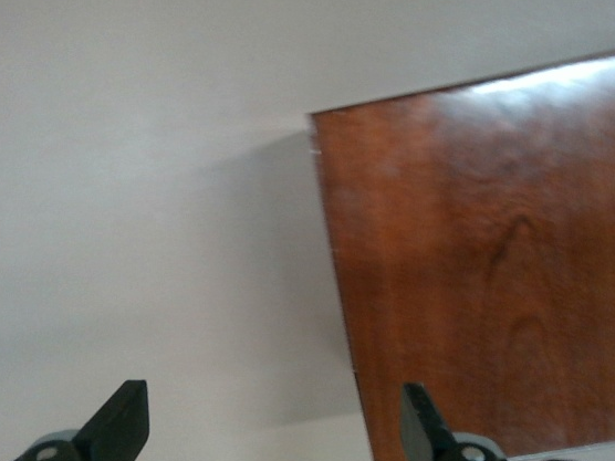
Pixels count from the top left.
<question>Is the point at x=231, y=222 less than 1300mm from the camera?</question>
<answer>Yes.</answer>
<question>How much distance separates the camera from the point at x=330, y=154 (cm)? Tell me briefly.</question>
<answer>The camera sees the point at x=330, y=154 at a depth of 34.9cm.</answer>
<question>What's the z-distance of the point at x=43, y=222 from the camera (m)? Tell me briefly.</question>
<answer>From the viewpoint of this photo, the point at x=43, y=222 is 0.572m away.</answer>
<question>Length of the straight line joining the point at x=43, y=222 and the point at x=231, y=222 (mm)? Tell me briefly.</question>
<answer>The direct distance between the point at x=43, y=222 and the point at x=231, y=222 works out to 256mm.</answer>
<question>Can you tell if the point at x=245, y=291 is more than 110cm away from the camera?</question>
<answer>No.</answer>
